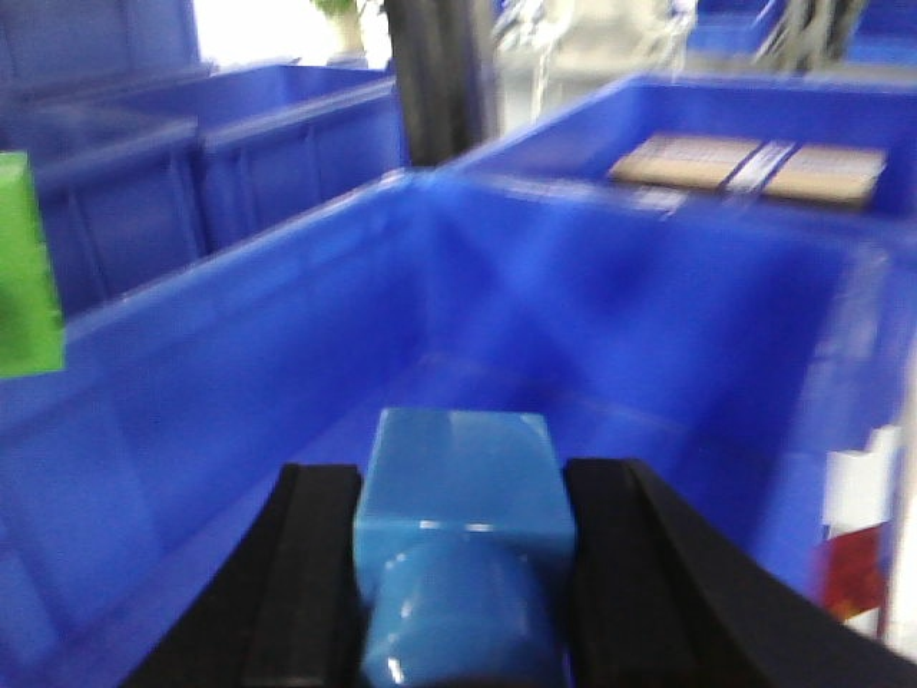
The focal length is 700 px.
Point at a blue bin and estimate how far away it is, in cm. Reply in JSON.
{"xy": [644, 316], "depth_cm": 49.5}
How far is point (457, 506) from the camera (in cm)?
9.6
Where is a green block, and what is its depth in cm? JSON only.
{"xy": [25, 273], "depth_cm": 21.5}
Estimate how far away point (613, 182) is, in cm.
85.9
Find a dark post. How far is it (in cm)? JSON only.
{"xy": [439, 79], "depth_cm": 78.2}
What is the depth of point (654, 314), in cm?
48.9
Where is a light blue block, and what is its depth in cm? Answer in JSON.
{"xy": [466, 447], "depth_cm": 10.9}
